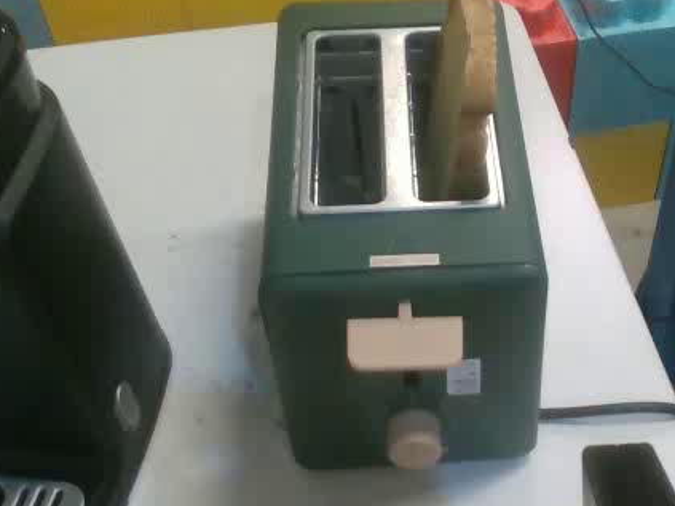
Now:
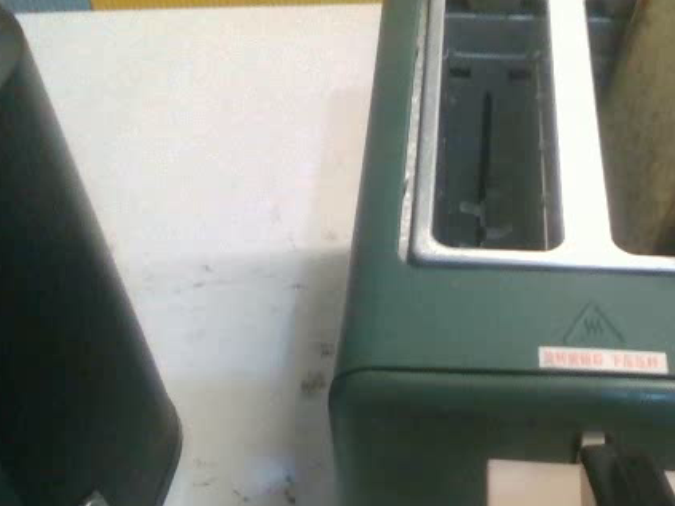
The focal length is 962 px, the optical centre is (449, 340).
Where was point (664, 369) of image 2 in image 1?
[438, 262]
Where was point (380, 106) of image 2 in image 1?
[276, 122]
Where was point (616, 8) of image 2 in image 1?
[428, 42]
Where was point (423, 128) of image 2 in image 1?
[303, 135]
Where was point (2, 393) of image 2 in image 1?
[67, 314]
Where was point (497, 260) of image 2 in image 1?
[348, 211]
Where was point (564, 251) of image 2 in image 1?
[386, 203]
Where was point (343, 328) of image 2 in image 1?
[263, 256]
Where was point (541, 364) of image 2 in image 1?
[371, 265]
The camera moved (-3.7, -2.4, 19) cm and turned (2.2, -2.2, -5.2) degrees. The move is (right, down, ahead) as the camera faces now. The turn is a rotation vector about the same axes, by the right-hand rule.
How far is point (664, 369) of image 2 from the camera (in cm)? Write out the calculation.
Same point in image 1: (438, 262)
Lens distortion: small
With the camera's turn undone = (438, 262) rotated by (-2.2, 2.2, 5.2) degrees = (480, 300)
Shift in x = 480 - 664 = -184 px
Pixels from centre = 480 - 449 = 31 px
Depth = (focal length * move right - pixels from centre * move ahead) / shift = (962 * (-3.7) - 31 * 19) / (-184) = (-3559.4 - 589) / (-184) = -4148.4 / (-184) = 22.5 cm
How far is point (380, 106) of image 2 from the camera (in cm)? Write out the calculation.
Same point in image 1: (276, 122)
Lens distortion: small
With the camera's turn undone = (276, 122) rotated by (-2.2, 2.2, 5.2) degrees = (334, 149)
Shift in x = 334 - 380 = -46 px
Pixels from centre = 334 - 449 = -115 px
Depth = (focal length * move right - pixels from centre * move ahead) / shift = (962 * (-3.7) - (-115) * 19) / (-46) = (-3559.4 - (-2185)) / (-46) = -1374.4 / (-46) = 29.9 cm
